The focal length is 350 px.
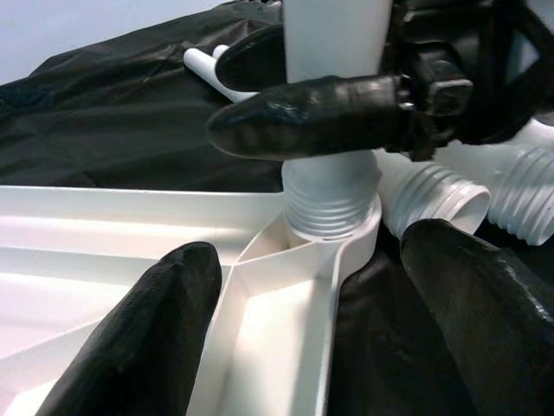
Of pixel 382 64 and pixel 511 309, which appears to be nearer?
pixel 511 309

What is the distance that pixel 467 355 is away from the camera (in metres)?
0.07

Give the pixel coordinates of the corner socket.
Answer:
[334,239]

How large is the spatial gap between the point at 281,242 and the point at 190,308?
0.12m

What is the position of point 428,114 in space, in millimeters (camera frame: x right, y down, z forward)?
(47, -30, 111)

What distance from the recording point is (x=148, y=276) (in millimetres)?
75

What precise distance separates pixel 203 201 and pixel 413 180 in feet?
0.40

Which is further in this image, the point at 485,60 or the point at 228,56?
the point at 228,56

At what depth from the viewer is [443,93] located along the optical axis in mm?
103

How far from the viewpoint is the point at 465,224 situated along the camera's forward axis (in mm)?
181

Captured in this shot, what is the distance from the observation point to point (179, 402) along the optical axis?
0.07 metres

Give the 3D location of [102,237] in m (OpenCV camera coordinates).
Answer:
(-0.124, 0.021, 0.239)

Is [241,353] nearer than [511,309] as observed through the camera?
No

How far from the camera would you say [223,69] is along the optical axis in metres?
0.18

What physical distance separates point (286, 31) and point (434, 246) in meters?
0.09

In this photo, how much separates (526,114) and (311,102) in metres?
0.07

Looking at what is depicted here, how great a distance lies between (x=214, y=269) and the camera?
0.10m

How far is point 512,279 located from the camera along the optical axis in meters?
0.06
